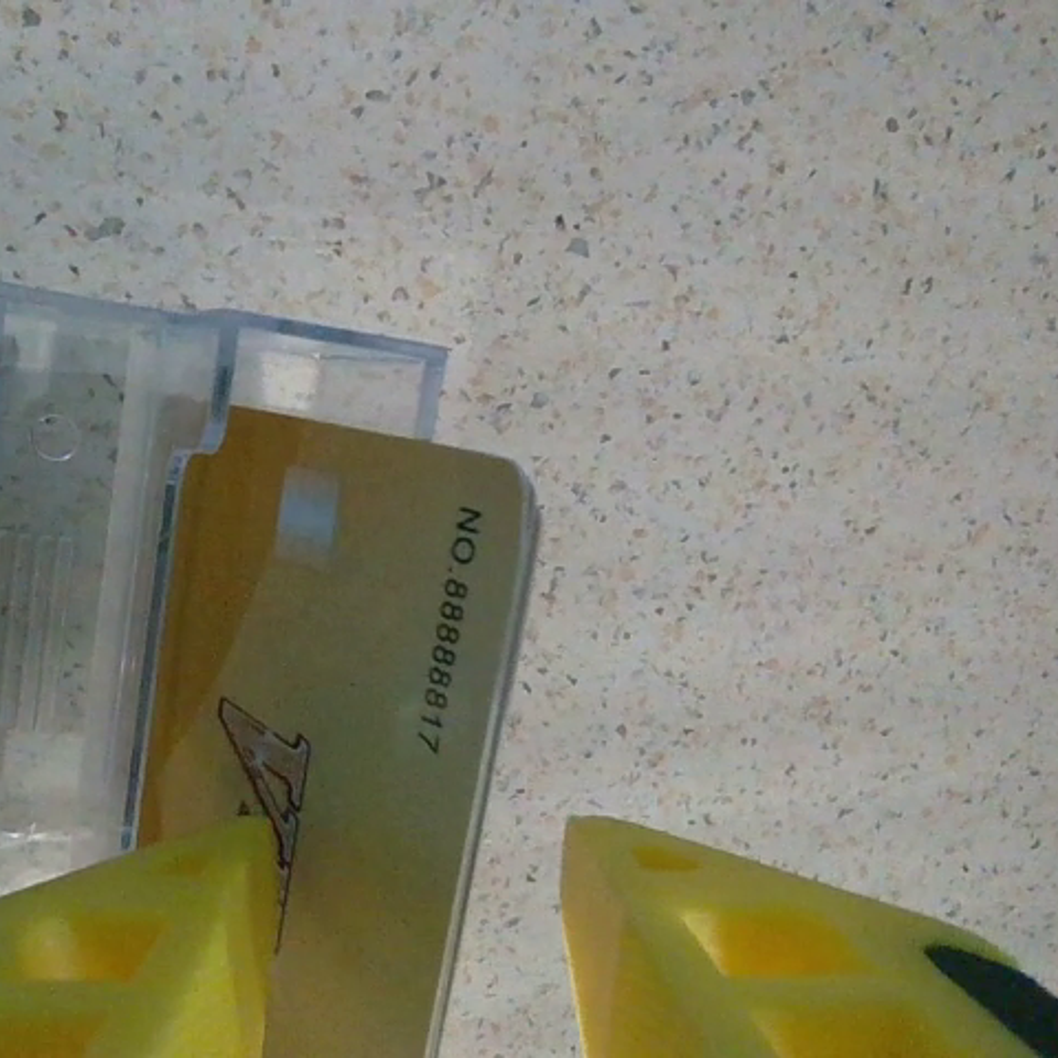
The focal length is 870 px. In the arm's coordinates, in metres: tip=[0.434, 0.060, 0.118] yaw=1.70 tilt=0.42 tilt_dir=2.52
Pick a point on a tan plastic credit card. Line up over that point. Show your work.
Tan plastic credit card: pixel (351, 563)
Where the gripper would land: (419, 858)
Gap right in the image ~ -0.005 m
Gap up in the image ~ 0.032 m
Image right, in the arm's axes = (cos(yaw), sin(yaw)) = (cos(1.70), sin(1.70)) = (-0.129, 0.992)
Image up, in the arm's axes = (-sin(yaw), cos(yaw)) = (-0.992, -0.129)
Move = gap right * image right + gap up * image up = -0.005 * (-0.129, 0.992) + 0.032 * (-0.992, -0.129) = (-0.031, -0.009) m
Target = tip + move = (0.434, 0.060) + (-0.031, -0.009) = (0.403, 0.051) m
Distance to move = sqrt((-0.031)**2 + (-0.009)**2) = 0.032 m
Lined up before the move (within 0.02 m)? 0.032 >= 0.02, so no
